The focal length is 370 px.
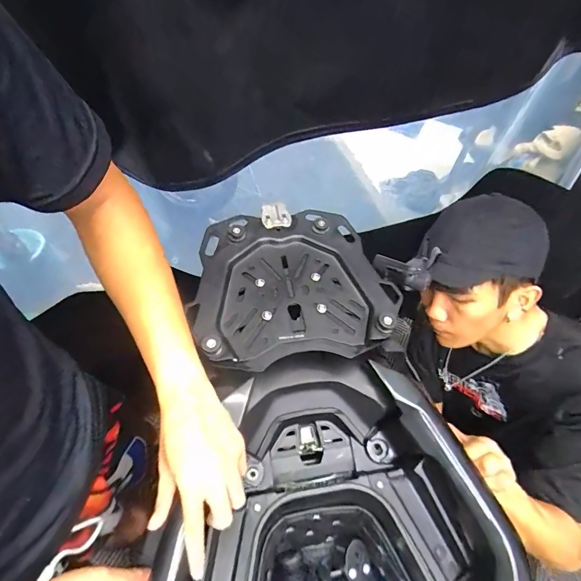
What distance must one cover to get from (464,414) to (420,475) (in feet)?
1.406

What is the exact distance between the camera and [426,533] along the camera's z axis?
0.462 m

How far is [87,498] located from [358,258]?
497mm

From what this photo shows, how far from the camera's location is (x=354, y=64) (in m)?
0.488

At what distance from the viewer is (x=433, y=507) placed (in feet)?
1.563

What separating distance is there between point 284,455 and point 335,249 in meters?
0.306

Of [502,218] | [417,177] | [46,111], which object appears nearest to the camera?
[46,111]

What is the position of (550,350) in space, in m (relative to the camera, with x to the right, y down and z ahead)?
(0.457, 0.105, 0.648)

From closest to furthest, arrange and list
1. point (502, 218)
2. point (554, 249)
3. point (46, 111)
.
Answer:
point (46, 111), point (502, 218), point (554, 249)

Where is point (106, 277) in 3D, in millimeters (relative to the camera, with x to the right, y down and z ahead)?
(-197, -14, 395)

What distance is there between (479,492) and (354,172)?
2139 mm

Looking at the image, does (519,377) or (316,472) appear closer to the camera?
(316,472)

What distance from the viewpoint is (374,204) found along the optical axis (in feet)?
7.875

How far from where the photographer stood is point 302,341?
1.571 ft

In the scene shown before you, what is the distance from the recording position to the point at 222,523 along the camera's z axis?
368 millimetres

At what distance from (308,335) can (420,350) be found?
0.480 m

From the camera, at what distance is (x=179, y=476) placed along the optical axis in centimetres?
37.1

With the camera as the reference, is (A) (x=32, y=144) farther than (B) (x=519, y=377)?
No

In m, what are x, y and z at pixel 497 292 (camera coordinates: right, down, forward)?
(0.325, 0.003, 0.578)

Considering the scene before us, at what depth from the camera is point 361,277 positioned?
0.547m

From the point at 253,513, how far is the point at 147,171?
51.3 centimetres

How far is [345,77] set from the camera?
0.531 meters
